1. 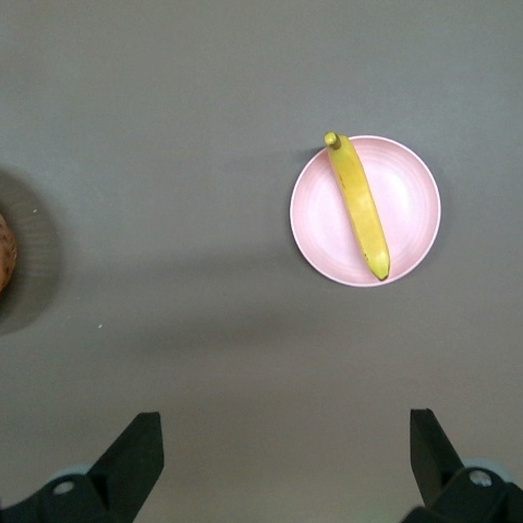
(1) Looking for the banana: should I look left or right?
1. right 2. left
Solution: 1.
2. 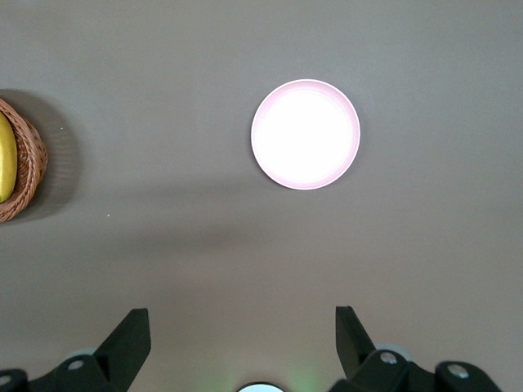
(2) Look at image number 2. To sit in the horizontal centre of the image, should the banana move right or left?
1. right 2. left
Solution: 1.
